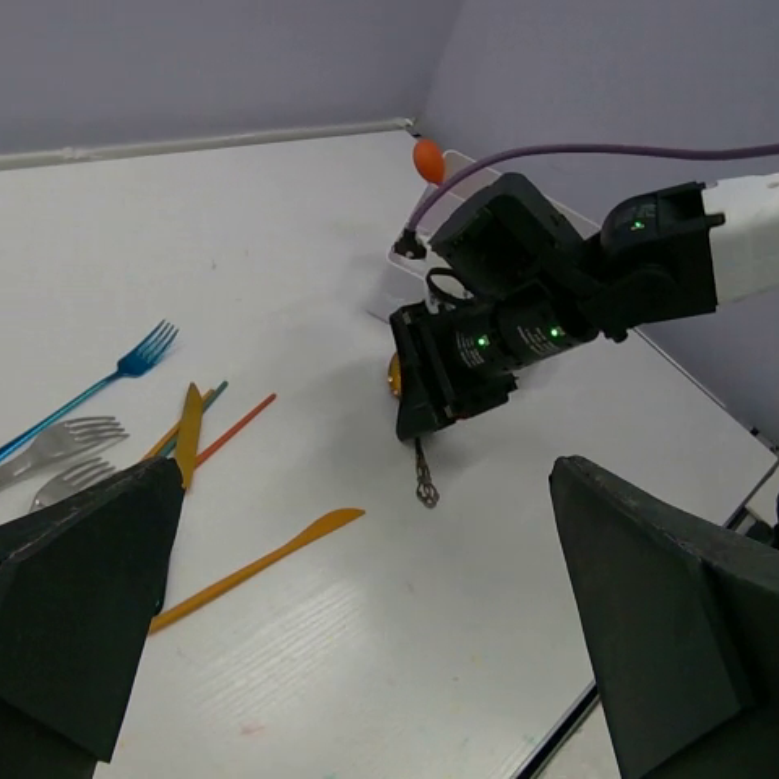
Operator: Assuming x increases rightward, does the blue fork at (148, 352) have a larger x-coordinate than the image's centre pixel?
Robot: no
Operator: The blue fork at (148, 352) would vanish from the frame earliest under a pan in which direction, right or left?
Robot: right
